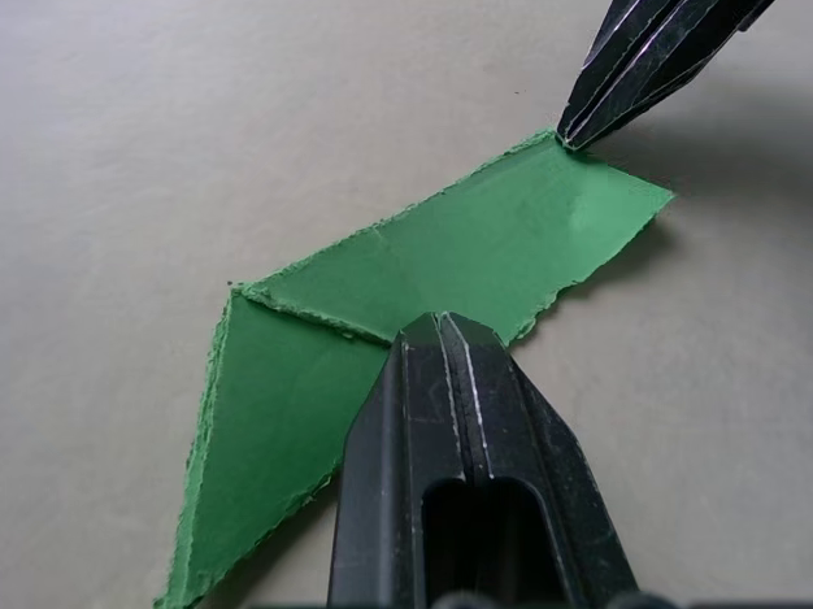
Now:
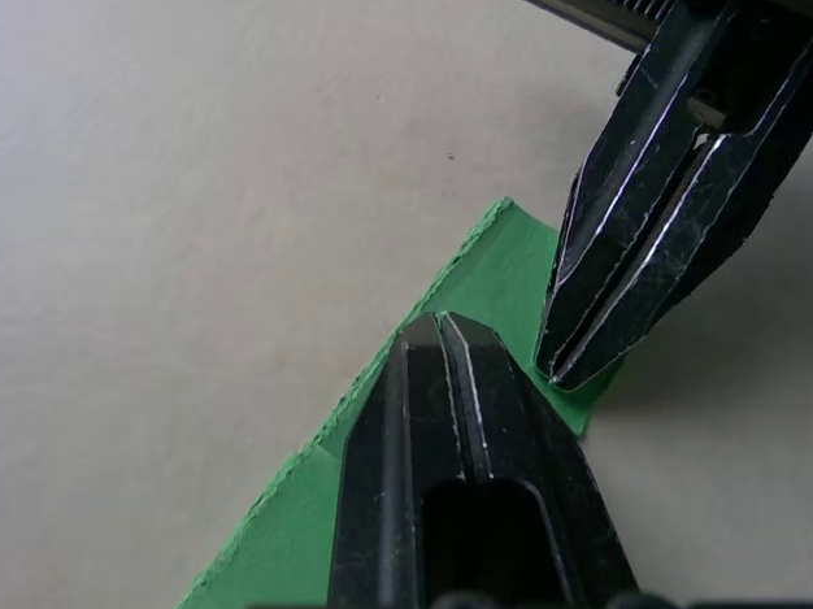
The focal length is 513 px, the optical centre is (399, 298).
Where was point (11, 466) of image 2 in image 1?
[156, 203]
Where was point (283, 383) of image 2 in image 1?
[358, 200]
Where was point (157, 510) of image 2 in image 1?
[250, 253]
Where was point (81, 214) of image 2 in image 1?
[231, 69]
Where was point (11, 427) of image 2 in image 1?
[159, 182]
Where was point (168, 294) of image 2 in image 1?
[284, 128]
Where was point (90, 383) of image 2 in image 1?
[218, 169]
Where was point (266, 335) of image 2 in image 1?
[351, 169]
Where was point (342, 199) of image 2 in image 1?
[428, 97]
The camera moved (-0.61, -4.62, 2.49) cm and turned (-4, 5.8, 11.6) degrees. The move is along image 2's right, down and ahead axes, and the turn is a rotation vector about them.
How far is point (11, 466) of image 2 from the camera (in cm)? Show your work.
Match in image 1: (156, 203)
Lens distortion: small
Without the rotation = (156, 203) rotated by (4, -5.8, -11.6) degrees = (66, 219)
Shift in y = 219 - 466 = -247 px
Pixels from centre = 219 - 298 = -79 px
Depth = (focal length * move down - pixels from centre * move ahead) / shift = (513 * (-4.62) - (-79) * 2.49) / (-247) = (-2370.06 - (-196.71)) / (-247) = -2173.35 / (-247) = 8.8 cm
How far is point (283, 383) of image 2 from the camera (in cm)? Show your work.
Match in image 1: (358, 200)
Lens distortion: small
Without the rotation = (358, 200) rotated by (4, -5.8, -11.6) degrees = (281, 177)
Shift in y = 177 - 383 = -206 px
Pixels from centre = 177 - 298 = -121 px
Depth = (focal length * move down - pixels from centre * move ahead) / shift = (513 * (-4.62) - (-121) * 2.49) / (-206) = (-2370.06 - (-301.29)) / (-206) = -2068.77 / (-206) = 10.0 cm
